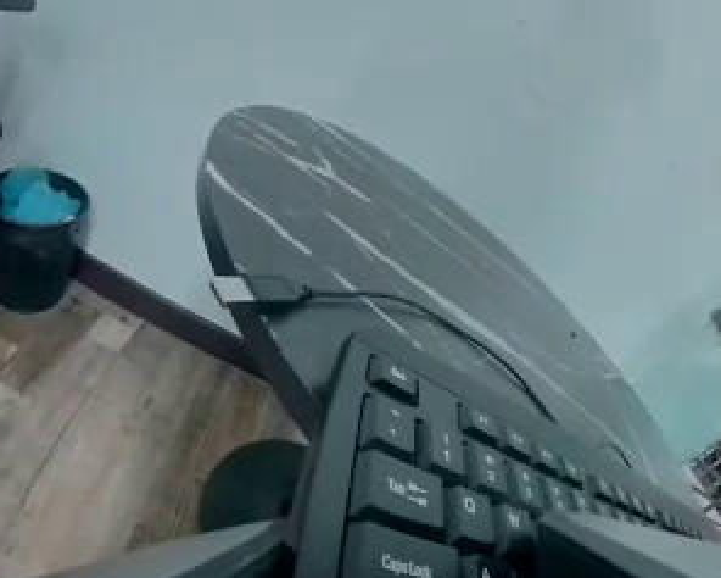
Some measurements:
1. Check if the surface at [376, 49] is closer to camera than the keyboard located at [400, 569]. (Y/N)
N.
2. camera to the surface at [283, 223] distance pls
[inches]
~8.3 in.
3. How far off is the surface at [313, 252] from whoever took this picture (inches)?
~8.2 in.
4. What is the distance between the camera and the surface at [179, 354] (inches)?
~38.8 in.
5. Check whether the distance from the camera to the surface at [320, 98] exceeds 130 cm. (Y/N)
N.
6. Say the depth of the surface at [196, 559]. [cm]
~6.6 cm.
